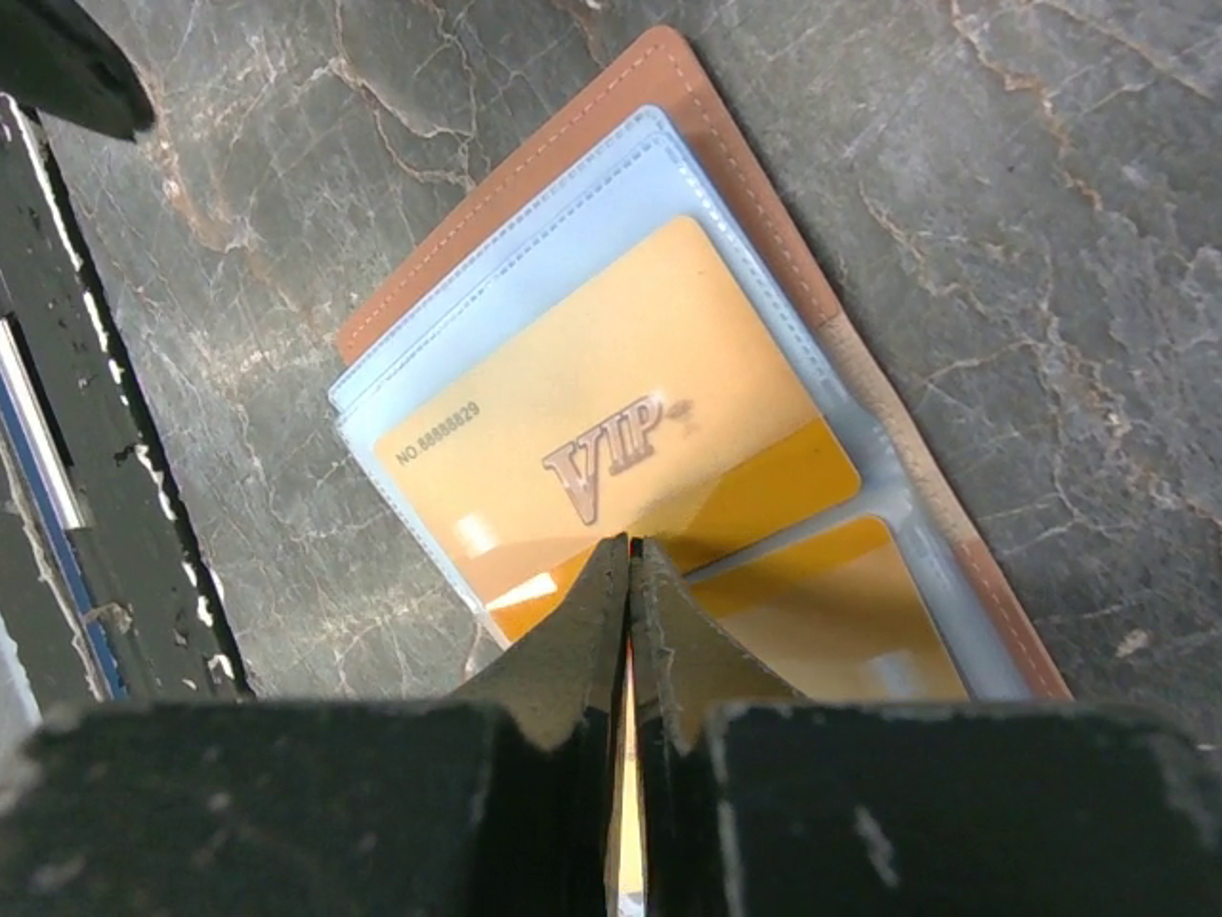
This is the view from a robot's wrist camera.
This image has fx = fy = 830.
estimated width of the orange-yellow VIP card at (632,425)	2.0 inches.
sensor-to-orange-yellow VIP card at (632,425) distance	5.8 inches.
